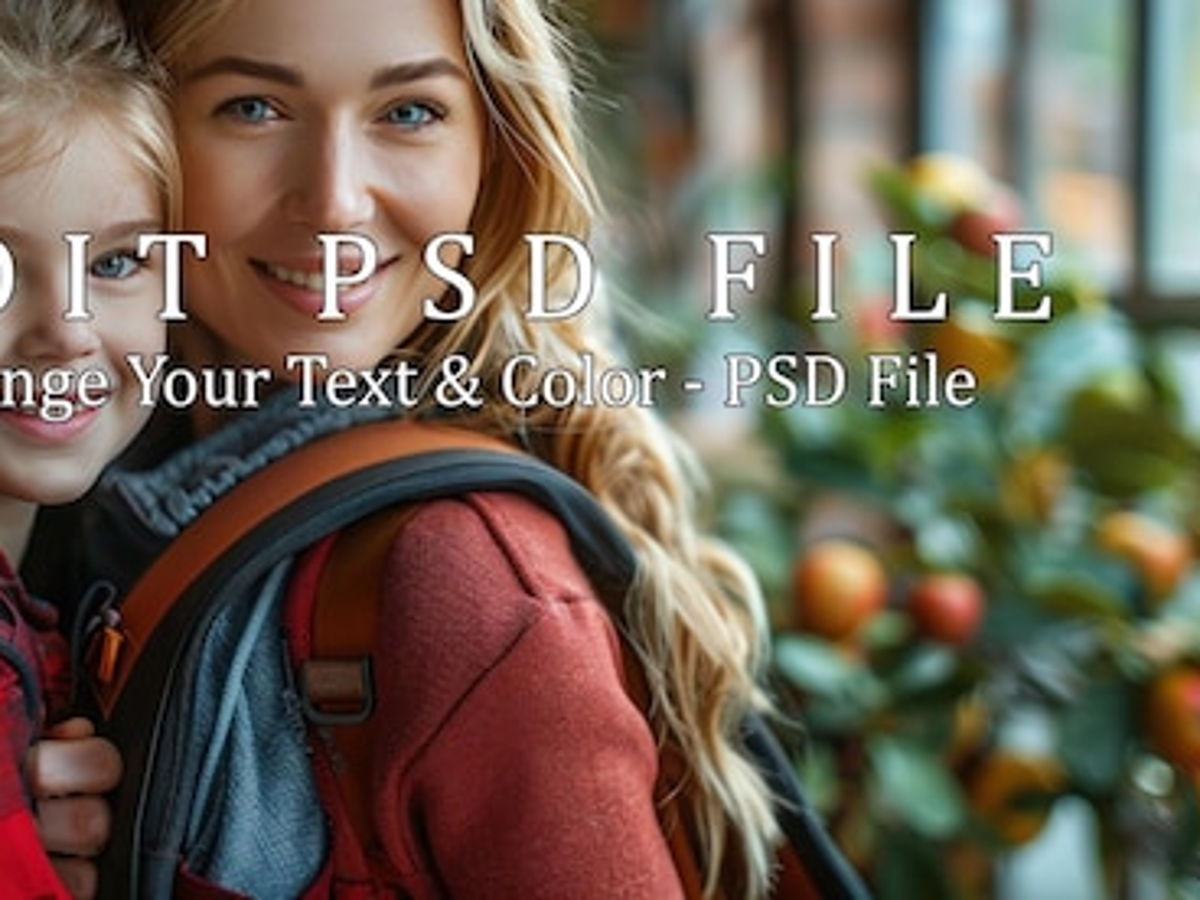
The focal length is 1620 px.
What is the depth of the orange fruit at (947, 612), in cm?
101.7
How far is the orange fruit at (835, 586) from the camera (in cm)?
100.9
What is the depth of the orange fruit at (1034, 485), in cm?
111.4
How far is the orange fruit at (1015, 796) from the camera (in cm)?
98.6
